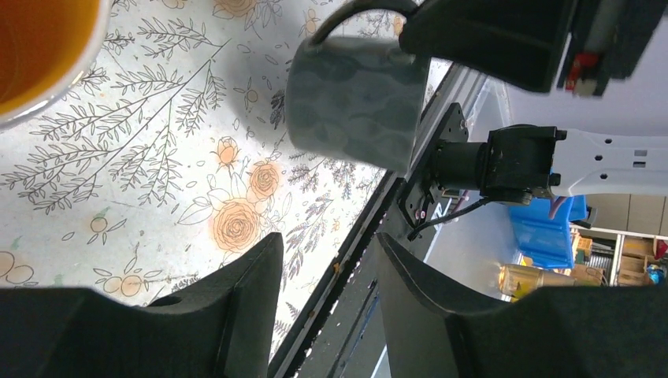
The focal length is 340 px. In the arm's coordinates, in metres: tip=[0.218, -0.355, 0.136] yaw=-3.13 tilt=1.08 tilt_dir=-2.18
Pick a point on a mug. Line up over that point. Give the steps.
Mug: pixel (355, 88)
Where the gripper would land: (200, 210)
Offset right in the picture ≈ 0.051 m
Offset up in the picture ≈ 0.076 m
Picture right, in the arm's axes = (cos(yaw), sin(yaw)) = (cos(-3.13), sin(-3.13)) = (-1.000, -0.012)
Picture up, in the arm's axes = (-sin(yaw), cos(yaw)) = (0.012, -1.000)
Move = offset right × picture right + offset up × picture up = 0.051 × (-1.000, -0.012) + 0.076 × (0.012, -1.000) = (-0.050, -0.077) m
Goal = tip + move = (0.218, -0.355) + (-0.050, -0.077) = (0.168, -0.432) m
Length of the move = √((-0.050)² + (-0.077)²) = 0.092 m
Lined up to begin with (within 0.02 m)? 0.092 ≥ 0.02, so no
